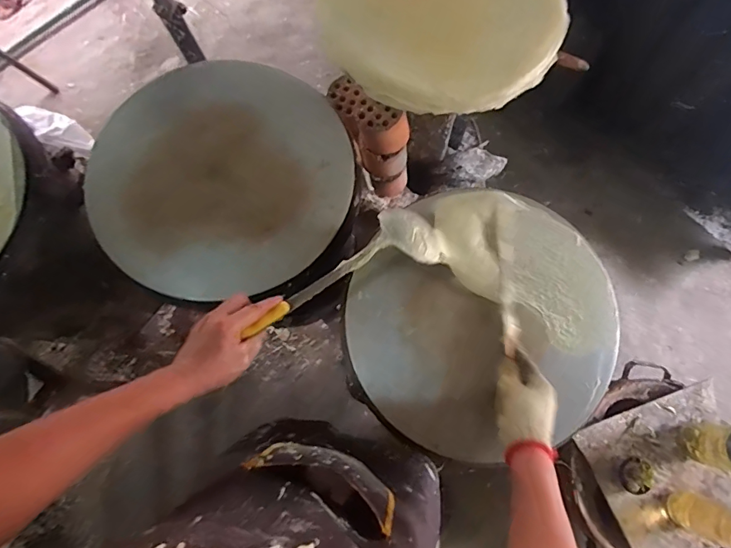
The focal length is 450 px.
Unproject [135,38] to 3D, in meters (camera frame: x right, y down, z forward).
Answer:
(-0.924, -0.959, 1.934)

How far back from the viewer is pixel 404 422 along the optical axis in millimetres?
617

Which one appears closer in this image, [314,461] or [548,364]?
[314,461]

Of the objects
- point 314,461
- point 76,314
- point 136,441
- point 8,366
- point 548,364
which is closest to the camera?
point 314,461

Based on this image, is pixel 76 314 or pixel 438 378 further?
pixel 76 314

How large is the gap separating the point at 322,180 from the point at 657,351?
1.304 meters

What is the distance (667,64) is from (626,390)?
0.849 m

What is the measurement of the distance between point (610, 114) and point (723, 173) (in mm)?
398

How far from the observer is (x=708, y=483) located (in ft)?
2.709

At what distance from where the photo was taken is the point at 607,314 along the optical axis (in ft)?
2.037

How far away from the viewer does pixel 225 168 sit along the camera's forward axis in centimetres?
72.4

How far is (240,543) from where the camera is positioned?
26.5 centimetres

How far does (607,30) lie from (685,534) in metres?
1.208

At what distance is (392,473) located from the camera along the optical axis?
0.715m

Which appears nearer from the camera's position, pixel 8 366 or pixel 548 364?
pixel 548 364

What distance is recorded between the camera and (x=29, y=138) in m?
0.740

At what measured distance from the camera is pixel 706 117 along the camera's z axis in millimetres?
1153

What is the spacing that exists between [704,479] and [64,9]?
2.694m

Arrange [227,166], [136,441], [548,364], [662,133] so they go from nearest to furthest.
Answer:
[548,364], [227,166], [662,133], [136,441]

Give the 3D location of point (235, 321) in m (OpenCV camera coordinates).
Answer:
(-0.139, 0.052, 0.508)

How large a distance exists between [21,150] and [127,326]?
504 mm

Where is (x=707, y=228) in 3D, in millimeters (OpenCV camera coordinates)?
(1079, -143, 1296)

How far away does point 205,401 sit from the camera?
148.7 centimetres
